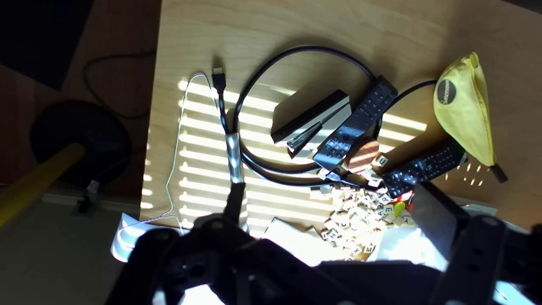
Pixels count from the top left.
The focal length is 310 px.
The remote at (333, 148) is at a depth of 53.5 cm.
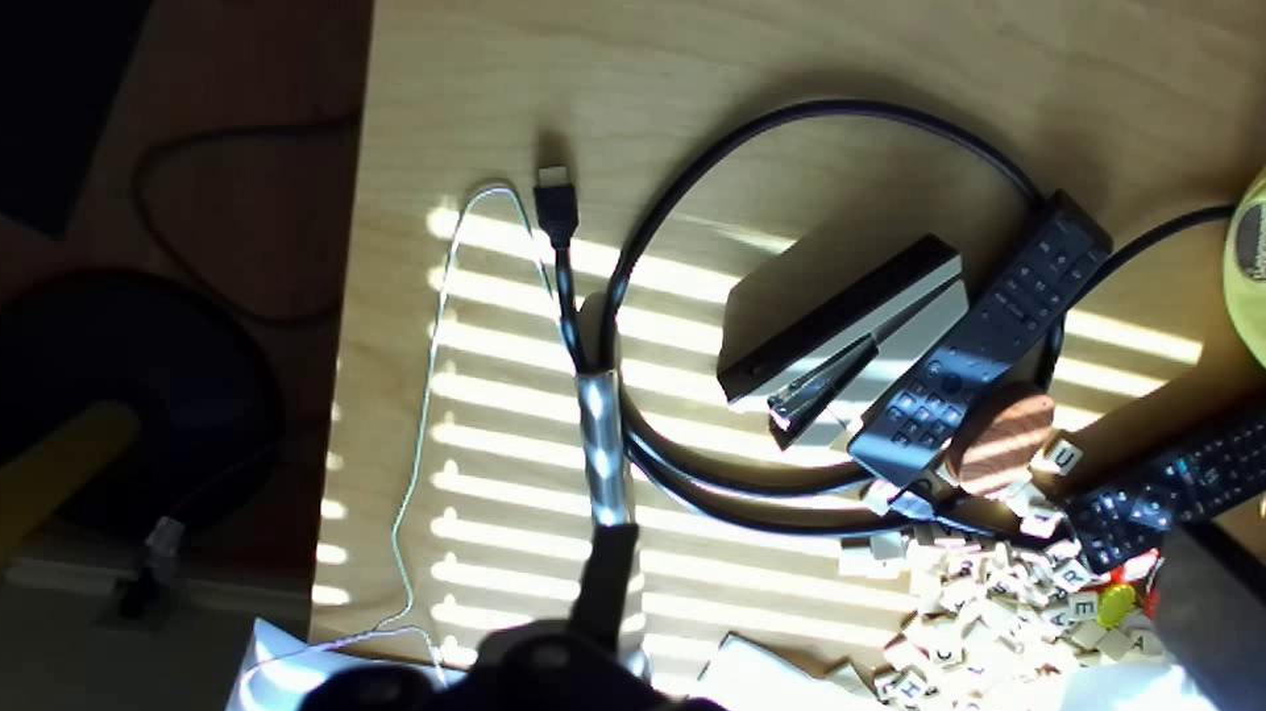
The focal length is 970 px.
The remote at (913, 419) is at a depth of 53.5 cm.
